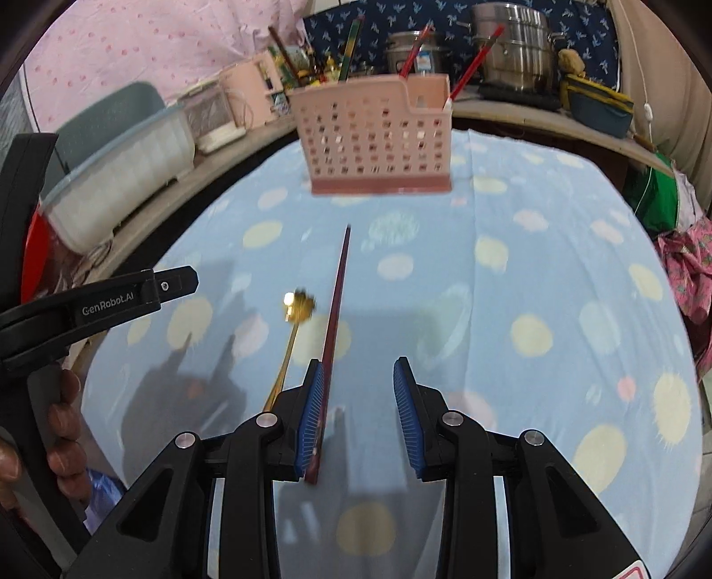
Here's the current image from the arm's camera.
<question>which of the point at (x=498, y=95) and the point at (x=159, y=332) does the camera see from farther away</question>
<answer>The point at (x=498, y=95).</answer>
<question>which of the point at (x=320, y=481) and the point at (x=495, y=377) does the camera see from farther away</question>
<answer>The point at (x=495, y=377).</answer>
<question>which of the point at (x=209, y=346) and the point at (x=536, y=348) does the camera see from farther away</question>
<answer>The point at (x=209, y=346).</answer>
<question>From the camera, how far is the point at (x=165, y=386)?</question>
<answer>Roughly 19.5 centimeters.</answer>
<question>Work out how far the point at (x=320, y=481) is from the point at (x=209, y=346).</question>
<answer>Roughly 15.2 centimeters.</answer>
